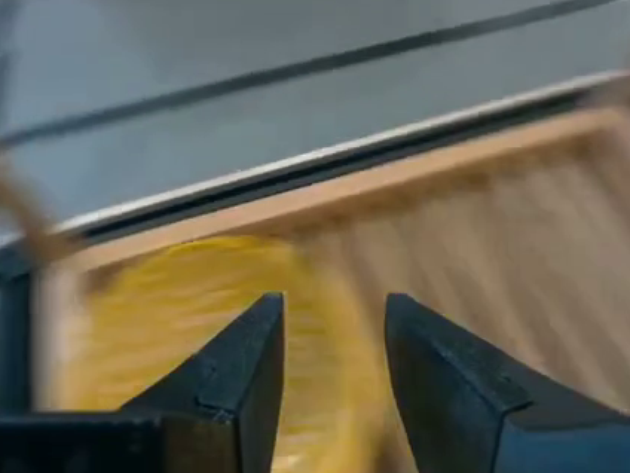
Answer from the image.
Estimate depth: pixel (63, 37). 1.90 metres.
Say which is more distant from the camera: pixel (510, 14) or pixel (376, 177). Pixel (510, 14).
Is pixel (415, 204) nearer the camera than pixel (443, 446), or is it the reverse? Pixel (443, 446).
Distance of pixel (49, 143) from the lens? 1.58 metres.
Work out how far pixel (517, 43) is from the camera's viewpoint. 1.73 metres.
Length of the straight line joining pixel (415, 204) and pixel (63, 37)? 2.08 metres.
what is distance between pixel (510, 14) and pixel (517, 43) 0.16 metres.
